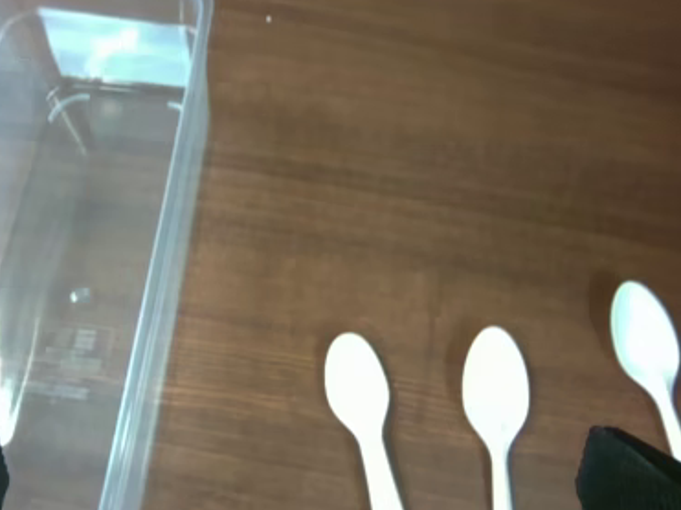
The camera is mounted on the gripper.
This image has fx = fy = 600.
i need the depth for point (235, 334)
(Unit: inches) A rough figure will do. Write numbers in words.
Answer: thirteen inches
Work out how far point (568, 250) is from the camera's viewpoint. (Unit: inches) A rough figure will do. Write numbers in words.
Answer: fifteen inches
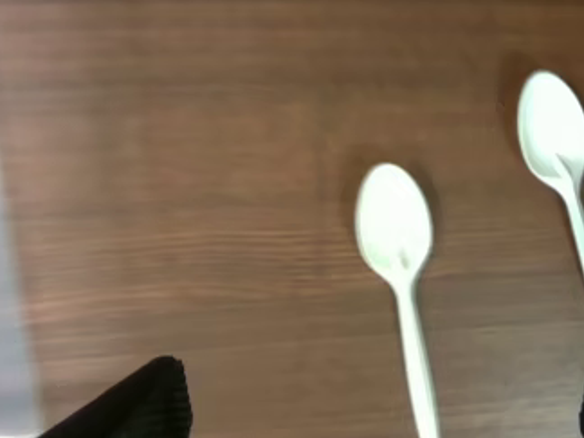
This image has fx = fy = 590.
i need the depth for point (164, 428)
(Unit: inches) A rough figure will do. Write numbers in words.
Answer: four inches
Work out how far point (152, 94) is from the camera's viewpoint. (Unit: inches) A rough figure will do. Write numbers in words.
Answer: eleven inches
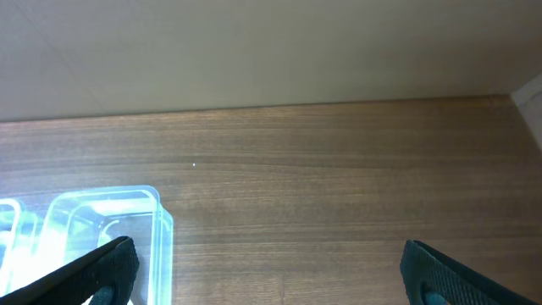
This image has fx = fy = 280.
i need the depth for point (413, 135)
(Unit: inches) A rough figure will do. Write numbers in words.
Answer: nineteen inches
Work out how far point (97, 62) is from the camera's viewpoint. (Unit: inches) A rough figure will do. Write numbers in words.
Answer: fifteen inches
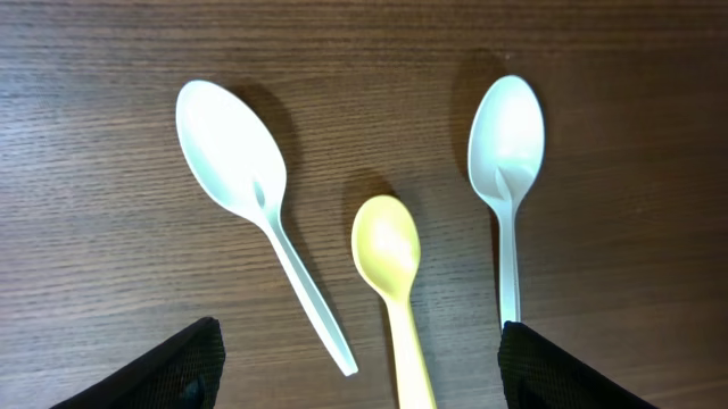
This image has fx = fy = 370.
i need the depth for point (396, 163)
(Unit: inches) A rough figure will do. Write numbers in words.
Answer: seven inches
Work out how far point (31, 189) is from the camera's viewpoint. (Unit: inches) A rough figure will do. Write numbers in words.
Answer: six inches
